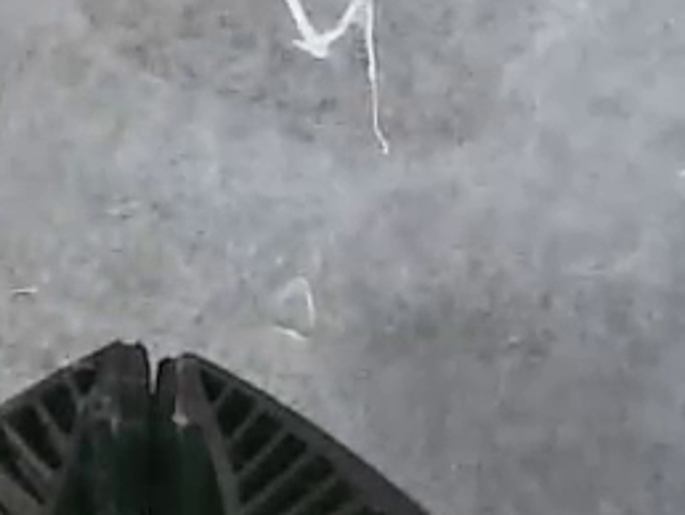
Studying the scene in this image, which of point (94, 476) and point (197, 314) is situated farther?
point (197, 314)

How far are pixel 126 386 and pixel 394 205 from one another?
6.5cm

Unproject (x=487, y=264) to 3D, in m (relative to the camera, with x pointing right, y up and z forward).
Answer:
(0.021, -0.001, 0.177)

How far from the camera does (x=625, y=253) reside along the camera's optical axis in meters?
0.18

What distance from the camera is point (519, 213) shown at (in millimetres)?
179

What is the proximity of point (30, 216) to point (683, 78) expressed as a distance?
10.1 cm

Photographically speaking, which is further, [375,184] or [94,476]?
[375,184]

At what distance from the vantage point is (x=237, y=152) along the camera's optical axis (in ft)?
0.60

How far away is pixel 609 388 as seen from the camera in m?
0.17

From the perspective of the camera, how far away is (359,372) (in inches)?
6.86

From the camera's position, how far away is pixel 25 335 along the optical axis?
7.02 inches

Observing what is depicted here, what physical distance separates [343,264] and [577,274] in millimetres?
34

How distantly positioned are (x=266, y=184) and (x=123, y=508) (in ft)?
0.24

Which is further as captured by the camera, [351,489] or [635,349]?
[635,349]

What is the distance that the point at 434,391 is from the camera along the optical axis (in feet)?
0.57

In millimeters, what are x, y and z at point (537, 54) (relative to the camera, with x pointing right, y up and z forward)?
(30, 31, 185)

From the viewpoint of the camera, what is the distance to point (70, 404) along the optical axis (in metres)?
0.12

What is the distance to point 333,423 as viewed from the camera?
6.79 inches

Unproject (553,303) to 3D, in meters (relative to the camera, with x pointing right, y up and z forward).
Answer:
(0.030, -0.007, 0.175)

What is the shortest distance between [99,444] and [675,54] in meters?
0.11

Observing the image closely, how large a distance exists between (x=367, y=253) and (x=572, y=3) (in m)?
0.05
